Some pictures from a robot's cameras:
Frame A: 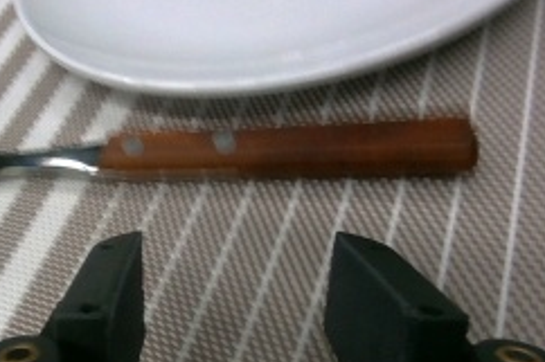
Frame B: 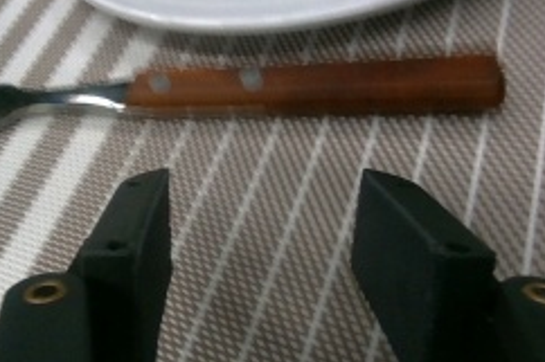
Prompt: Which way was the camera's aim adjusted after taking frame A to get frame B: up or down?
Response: down

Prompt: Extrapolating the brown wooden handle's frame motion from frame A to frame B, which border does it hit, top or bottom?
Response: top

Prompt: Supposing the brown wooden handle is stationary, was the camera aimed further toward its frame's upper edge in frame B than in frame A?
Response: no

